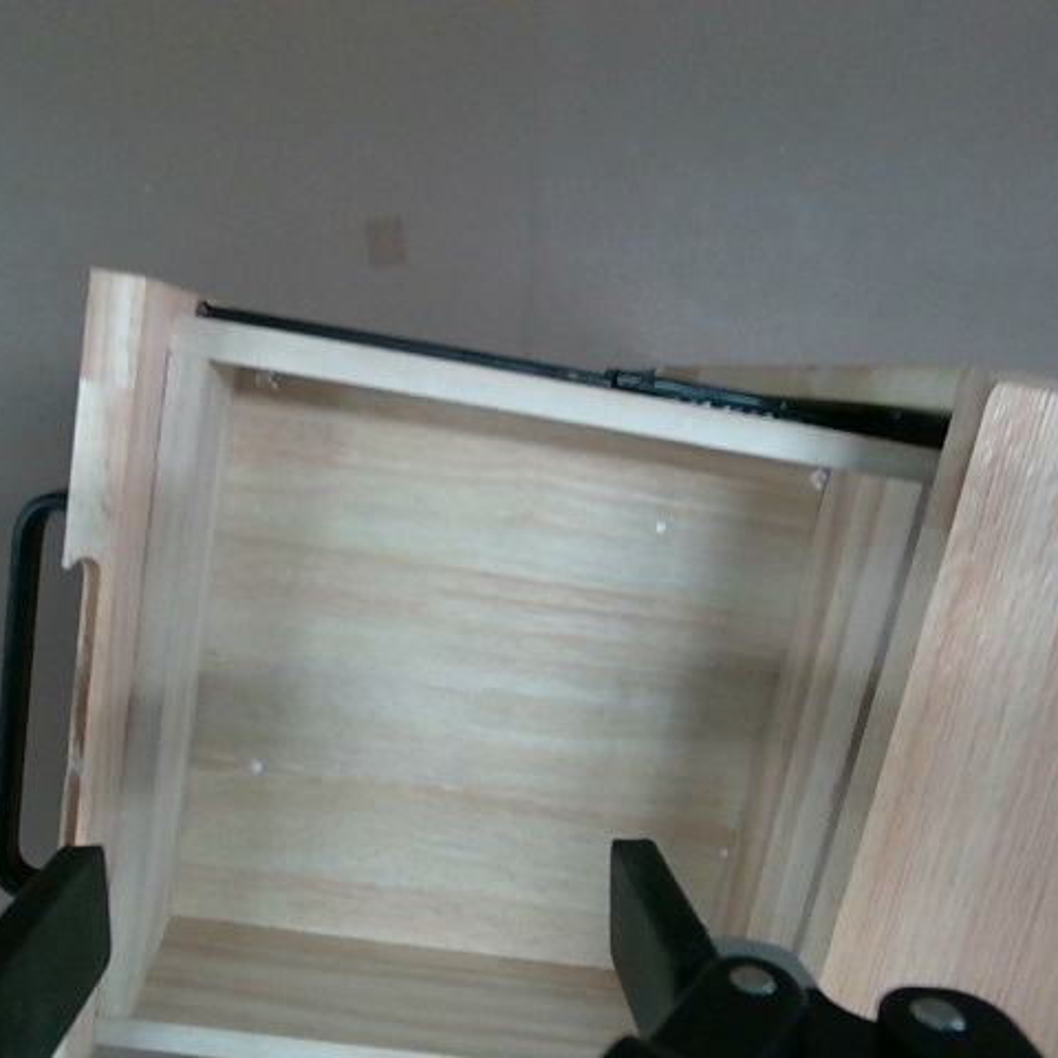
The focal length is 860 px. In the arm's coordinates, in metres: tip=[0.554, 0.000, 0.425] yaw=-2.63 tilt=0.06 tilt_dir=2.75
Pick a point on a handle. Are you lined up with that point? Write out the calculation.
Handle: pixel (9, 869)
Spot straight below the gripper: (367, 557)
Error right in the picture ≈ -0.146 m
Error up in the picture ≈ -0.112 m
Picture right, in the arm's axes = (cos(yaw), sin(yaw)) = (cos(-2.63), sin(-2.63)) = (-0.872, -0.490)
Picture up, in the arm's axes = (-sin(yaw), cos(yaw)) = (0.490, -0.872)
Move = error right × picture right + error up × picture up = -0.146 × (-0.872, -0.490) + (-0.112) × (0.490, -0.872) = (0.072, 0.169) m
New position = tip + move = (0.554, 0.000) + (0.072, 0.169) = (0.626, 0.169) m
Length of the move = √(0.072² + 0.169²) = 0.184 m
Lined up (within 0.02 m)? 0.184 ≥ 0.02, so no
